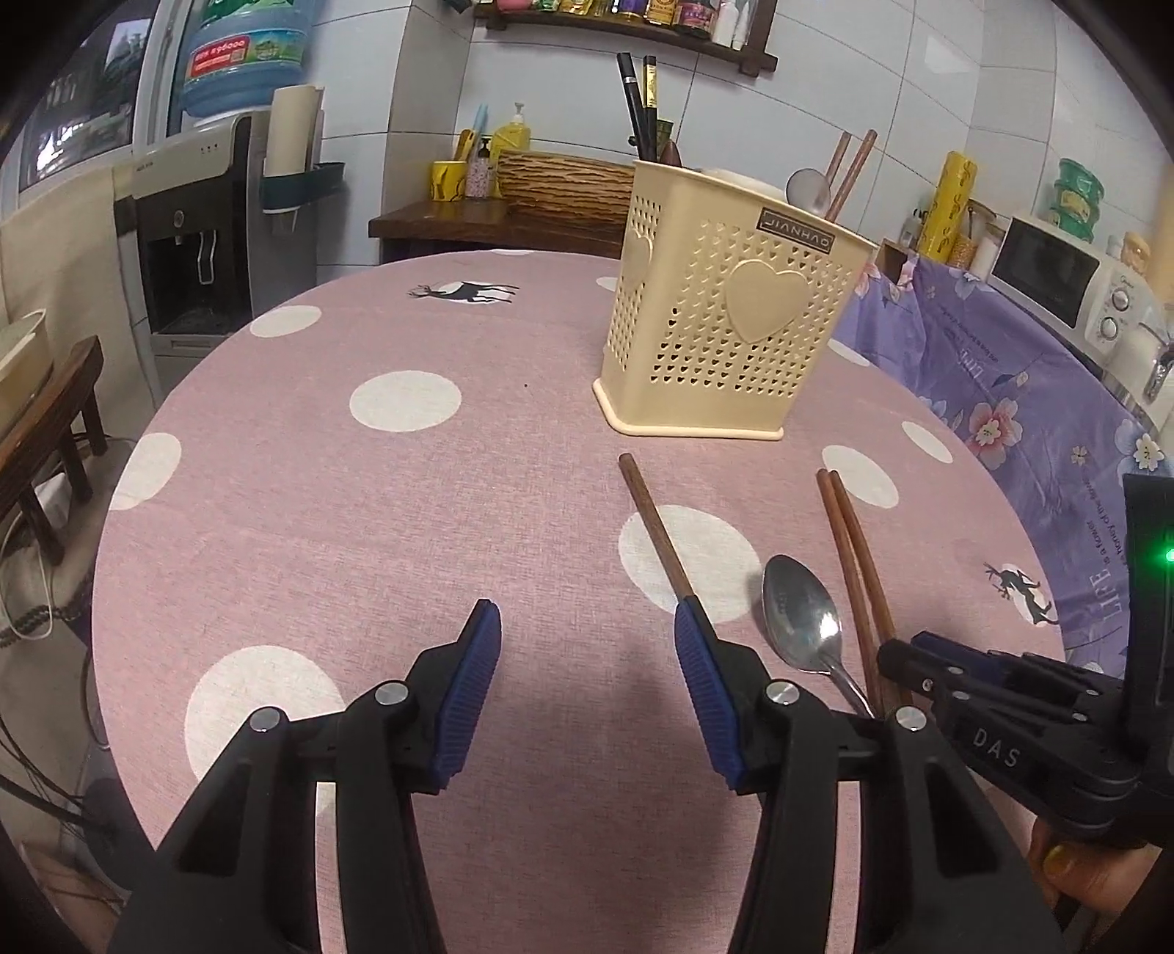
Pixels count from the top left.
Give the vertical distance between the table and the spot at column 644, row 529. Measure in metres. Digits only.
0.000
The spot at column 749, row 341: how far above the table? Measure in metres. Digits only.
0.070
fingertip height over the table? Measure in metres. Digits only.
0.037
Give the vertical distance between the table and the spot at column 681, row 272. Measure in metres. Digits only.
0.102
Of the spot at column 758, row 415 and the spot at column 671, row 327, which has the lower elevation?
spot at column 758, row 415
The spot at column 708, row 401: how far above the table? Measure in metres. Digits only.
0.026
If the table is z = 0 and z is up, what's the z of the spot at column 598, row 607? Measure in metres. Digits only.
0.000
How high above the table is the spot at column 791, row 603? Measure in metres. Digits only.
0.018
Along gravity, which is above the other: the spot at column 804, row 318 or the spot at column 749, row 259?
spot at column 749, row 259
